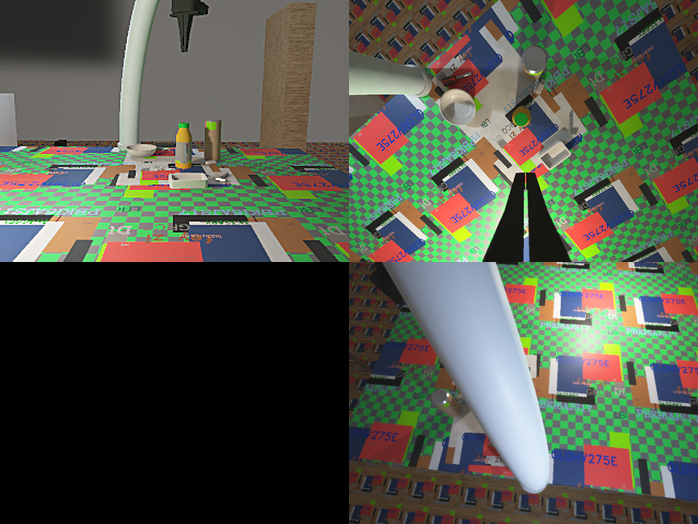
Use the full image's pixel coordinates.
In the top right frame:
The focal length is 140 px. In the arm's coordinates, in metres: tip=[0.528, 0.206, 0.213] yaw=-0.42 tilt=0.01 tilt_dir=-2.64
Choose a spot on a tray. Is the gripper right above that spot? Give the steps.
Tray: pixel (554, 155)
Where the gripper would land: (525, 125)
Error right in the picture ≈ 0.093 m
Error up in the picture ≈ -0.118 m
Picture right, in the arm's axes = (cos(yaw), sin(yaw)) = (cos(-0.42), sin(-0.42)) = (0.913, -0.408)
Picture up, in the arm's axes = (-sin(yaw), cos(yaw)) = (0.408, 0.913)
Move = error right · picture right + error up · picture up = 0.093 · (0.913, -0.408) + (-0.118) · (0.408, 0.913) = (0.037, -0.146) m
Goal = tip + move = (0.528, 0.206) + (0.037, -0.146) = (0.565, 0.060) m
Distance to move = √(0.037² + (-0.146)²) = 0.151 m
Lined up (within 0.02 m)? 0.151 ≥ 0.02, so no
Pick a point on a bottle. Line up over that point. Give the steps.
Bottle: pixel (521, 116)
Where the gripper would land: (525, 125)
Error right in the picture ≈ -0.009 m
Error up in the picture ≈ 0.025 m
Picture right, in the arm's axes = (cos(yaw), sin(yaw)) = (cos(-0.42), sin(-0.42)) = (0.913, -0.408)
Picture up, in the arm's axes = (-sin(yaw), cos(yaw)) = (0.408, 0.913)
Move = error right · picture right + error up · picture up = -0.009 · (0.913, -0.408) + 0.025 · (0.408, 0.913) = (0.002, 0.026) m
Goal = tip + move = (0.528, 0.206) + (0.002, 0.026) = (0.530, 0.232) m
Distance to move = √(0.002² + 0.026²) = 0.026 m
Lined up before the move (within 0.02 m)? 0.026 ≥ 0.02, so no
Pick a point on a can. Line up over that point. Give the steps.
Can: pixel (534, 62)
Where the gripper would land: (525, 125)
Error right in the picture ≈ 0.018 m
Error up in the picture ≈ 0.136 m
Picture right, in the arm's axes = (cos(yaw), sin(yaw)) = (cos(-0.42), sin(-0.42)) = (0.913, -0.408)
Picture up, in the arm's axes = (-sin(yaw), cos(yaw)) = (0.408, 0.913)
Move = error right · picture right + error up · picture up = 0.018 · (0.913, -0.408) + 0.136 · (0.408, 0.913) = (0.072, 0.117) m
Goal = tip + move = (0.528, 0.206) + (0.072, 0.117) = (0.600, 0.323) m
Distance to move = √(0.072² + 0.117²) = 0.137 m
Lined up before the move (within 0.02 m)? 0.137 ≥ 0.02, so no
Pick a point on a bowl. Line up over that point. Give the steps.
Bowl: pixel (457, 107)
Where the gripper would land: (525, 125)
Error right in the picture ≈ -0.210 m
Error up in the picture ≈ 0.042 m
Picture right, in the arm's axes = (cos(yaw), sin(yaw)) = (cos(-0.42), sin(-0.42)) = (0.913, -0.408)
Picture up, in the arm's axes = (-sin(yaw), cos(yaw)) = (0.408, 0.913)
Move = error right · picture right + error up · picture up = -0.210 · (0.913, -0.408) + 0.042 · (0.408, 0.913) = (-0.175, 0.124) m
Goal = tip + move = (0.528, 0.206) + (-0.175, 0.124) = (0.353, 0.330) m
Distance to move = √((-0.175)² + 0.124²) = 0.214 m
Lined up before the move (within 0.02 m)? 0.214 ≥ 0.02, so no
